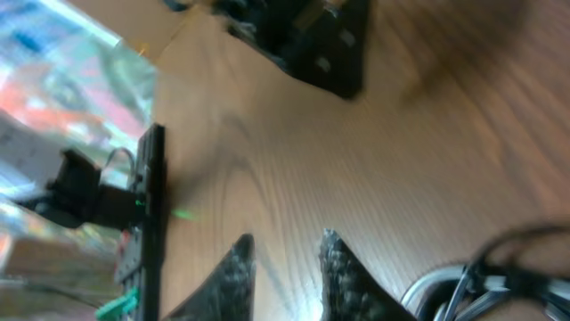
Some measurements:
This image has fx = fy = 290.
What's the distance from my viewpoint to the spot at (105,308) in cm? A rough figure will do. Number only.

35

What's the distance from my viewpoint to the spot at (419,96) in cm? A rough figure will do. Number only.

23

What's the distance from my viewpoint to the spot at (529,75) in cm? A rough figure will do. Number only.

19

